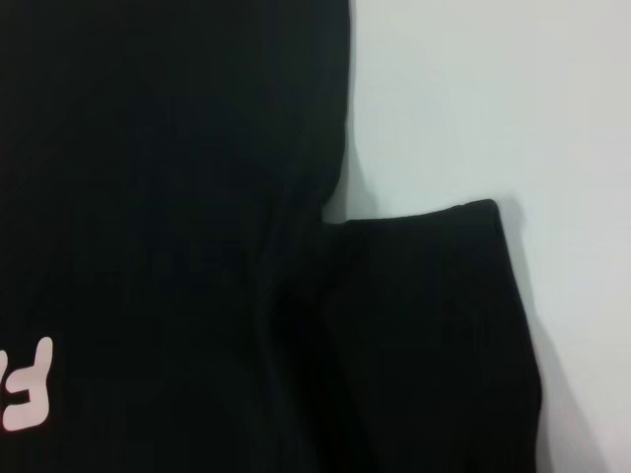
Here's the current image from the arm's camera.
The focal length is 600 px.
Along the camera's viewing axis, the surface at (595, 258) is 8.4in out.
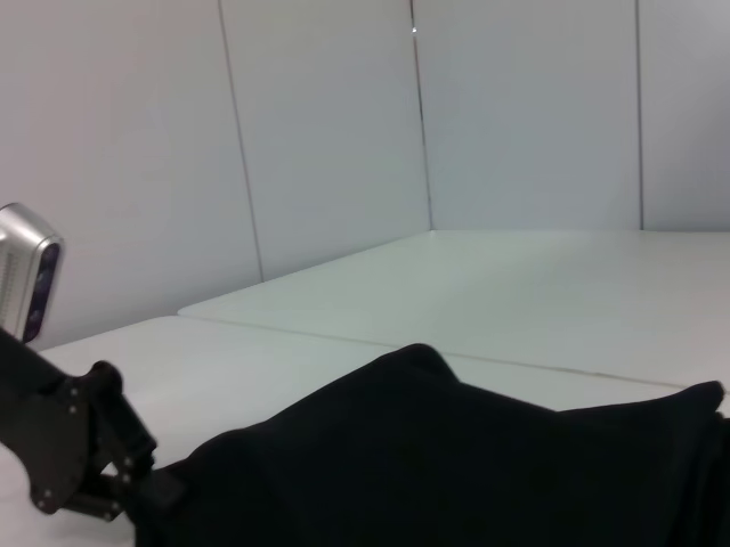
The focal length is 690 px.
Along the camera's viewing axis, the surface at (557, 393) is 19.9in out.
